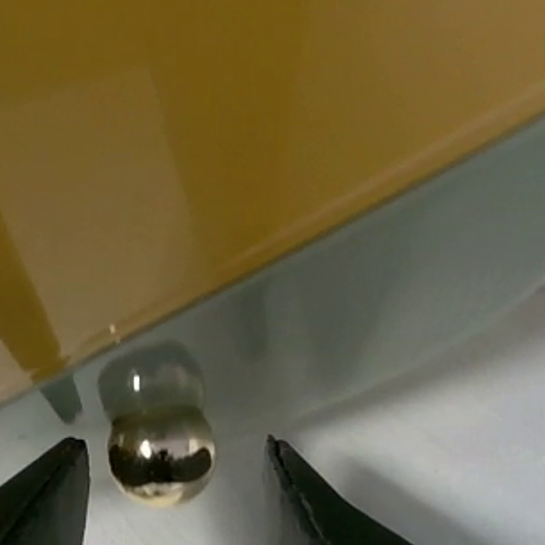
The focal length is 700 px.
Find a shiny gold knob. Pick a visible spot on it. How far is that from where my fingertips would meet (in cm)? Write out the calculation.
Where the fingertips would meet: pixel (174, 457), depth ≈ 14.9 cm
Shiny gold knob: pixel (161, 449), depth ≈ 13.0 cm
Ahead = object depth - fingertip depth = 13.0 - 14.9 = -1.9 cm
Right of the fingertips ≈ -0.2 cm
Down from the fingertips ≈ -0.3 cm
Distance = √(ahead² + right² + down²) = √((-1.9)² + (-0.2)² + (-0.3)²) = 1.9 cm
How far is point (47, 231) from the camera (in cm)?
7.6
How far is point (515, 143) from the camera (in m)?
0.072
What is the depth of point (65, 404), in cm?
12.5
